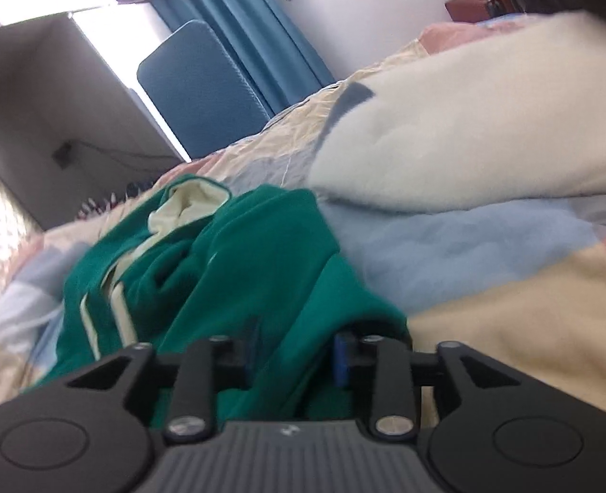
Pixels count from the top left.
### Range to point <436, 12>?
182.1 cm.

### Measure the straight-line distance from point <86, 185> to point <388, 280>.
159.6 cm.

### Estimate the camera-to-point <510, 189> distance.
19.5 cm.

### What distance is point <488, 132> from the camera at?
21.8 cm.

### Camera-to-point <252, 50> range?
184.0 cm.

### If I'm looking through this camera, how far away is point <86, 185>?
138.4 cm.

